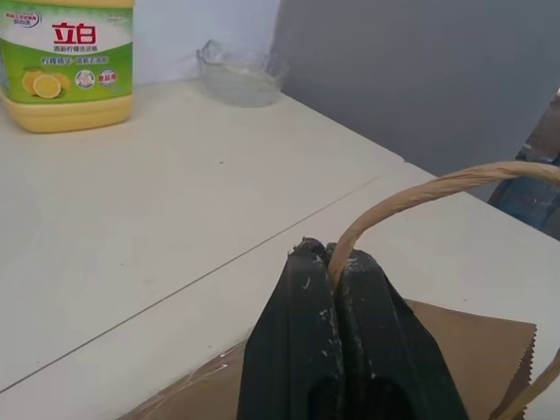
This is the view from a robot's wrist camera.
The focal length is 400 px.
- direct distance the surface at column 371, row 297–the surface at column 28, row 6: 47.5 cm
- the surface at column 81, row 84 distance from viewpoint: 46.8 cm
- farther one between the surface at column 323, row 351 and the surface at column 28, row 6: the surface at column 28, row 6
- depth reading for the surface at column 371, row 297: 6.9 cm
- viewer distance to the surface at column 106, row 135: 51.4 cm
